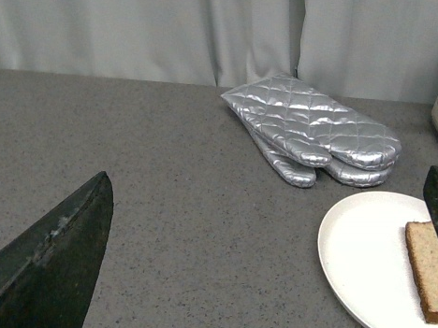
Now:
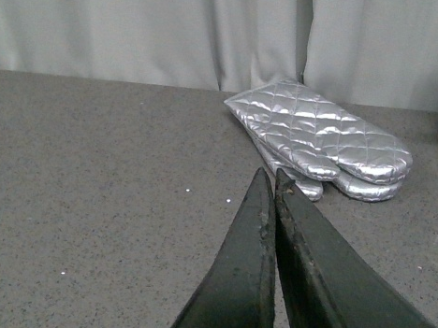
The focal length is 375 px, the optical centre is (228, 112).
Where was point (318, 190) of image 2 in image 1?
[311, 176]
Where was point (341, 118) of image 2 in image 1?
[333, 109]
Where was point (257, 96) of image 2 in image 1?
[253, 90]
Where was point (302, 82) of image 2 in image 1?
[296, 76]
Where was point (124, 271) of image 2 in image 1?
[127, 253]
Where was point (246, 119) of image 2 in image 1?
[242, 111]
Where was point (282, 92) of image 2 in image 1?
[276, 85]
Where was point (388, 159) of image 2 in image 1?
[378, 146]
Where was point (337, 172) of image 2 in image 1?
[329, 159]
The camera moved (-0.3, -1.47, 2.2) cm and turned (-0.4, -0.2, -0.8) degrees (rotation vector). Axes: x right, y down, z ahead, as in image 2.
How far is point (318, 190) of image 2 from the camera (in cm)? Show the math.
Same point in image 1: (311, 176)
Lens distortion: small
With the camera's turn undone = (311, 176) rotated by (0.4, 0.2, 0.8) degrees = (311, 175)
Shift in y = 175 - 190 = -15 px
Pixels from centre = 175 - 112 = 63 px
Depth = (focal length * move down - pixels from centre * move ahead) / shift = (375 * (-1.47) - 63 * 2.2) / (-15) = (-551.25 - 138.6) / (-15) = -689.85 / (-15) = 46.0 cm
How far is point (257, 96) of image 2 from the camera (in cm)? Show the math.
Same point in image 1: (253, 90)
Lens distortion: small
With the camera's turn undone = (253, 90) rotated by (0.4, 0.2, 0.8) degrees = (255, 88)
Shift in y = 88 - 96 = -8 px, too small to triangulate
Depth by eye ~ 60.8 cm
